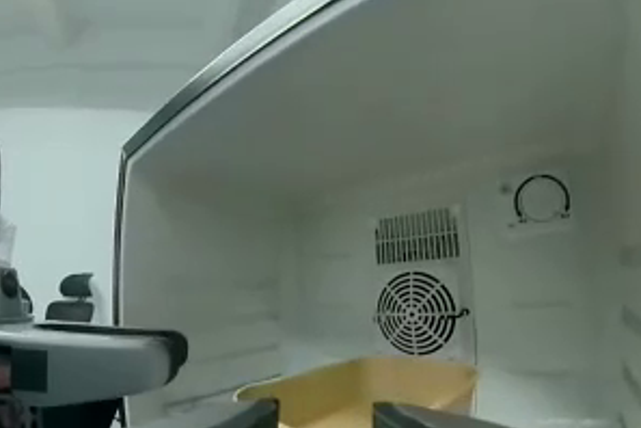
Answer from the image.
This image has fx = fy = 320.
Query: how far away is the yellow container at (x=326, y=407) from the camera in this shot
Result: 0.247m.
Query: How far does the fan grille at (x=417, y=312) lie from the point of view of this shot?
Result: 0.301m.
Query: Before I do anything, I need to know how wide the fan grille at (x=417, y=312) is.
Result: 0.080m.
Query: Measure how far the fan grille at (x=417, y=312) and the yellow container at (x=326, y=407) are from each other.
Result: 0.122m.
